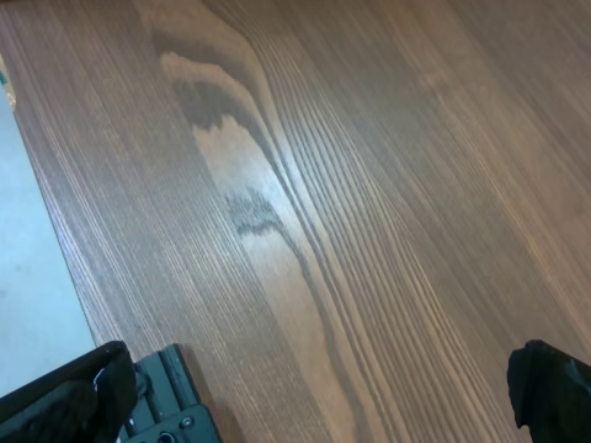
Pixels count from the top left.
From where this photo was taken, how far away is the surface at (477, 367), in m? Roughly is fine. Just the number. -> 0.36
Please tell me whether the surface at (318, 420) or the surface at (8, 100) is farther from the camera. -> surface at (8, 100)
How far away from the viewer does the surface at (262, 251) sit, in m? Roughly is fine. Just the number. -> 0.38
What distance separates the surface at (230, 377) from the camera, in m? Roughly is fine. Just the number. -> 0.35
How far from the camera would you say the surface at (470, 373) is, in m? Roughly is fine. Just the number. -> 0.36
